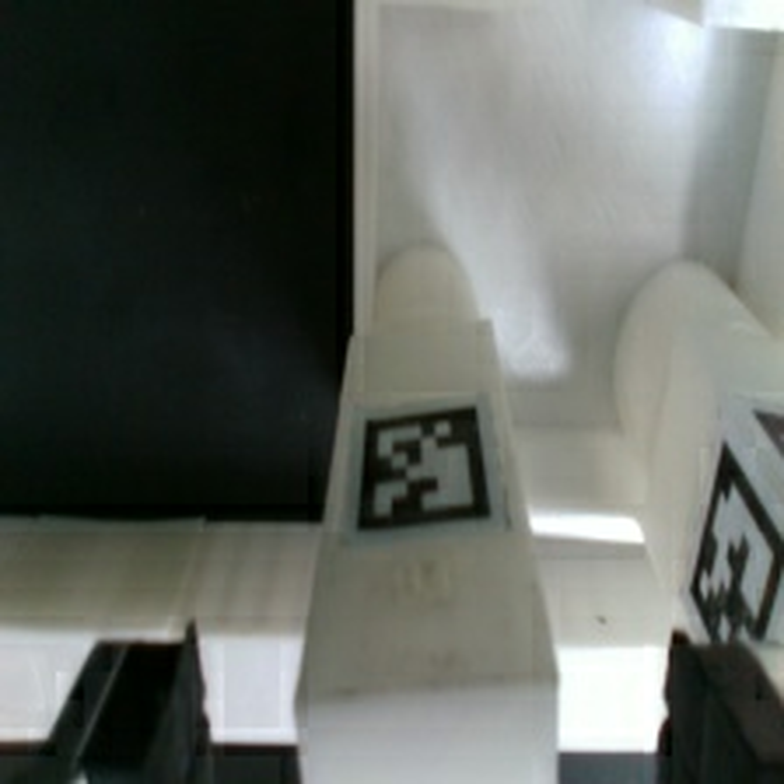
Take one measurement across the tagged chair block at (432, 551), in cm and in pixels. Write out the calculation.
Real size ≈ 3.1 cm
Edge pixels: (320, 551), (533, 551)
Size in the image = 533 - 320 = 213 px
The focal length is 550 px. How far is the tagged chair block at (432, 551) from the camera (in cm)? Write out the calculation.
Distance = focal length * real size / size in the image = 550 * 3.1 / 213 = 8.0 cm
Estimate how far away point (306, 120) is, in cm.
13.9
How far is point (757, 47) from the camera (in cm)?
13.3
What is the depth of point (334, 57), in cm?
13.5
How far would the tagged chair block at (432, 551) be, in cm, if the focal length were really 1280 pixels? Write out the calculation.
Distance = focal length * real size / size in the image = 1280 * 3.1 / 213 = 18.6 cm
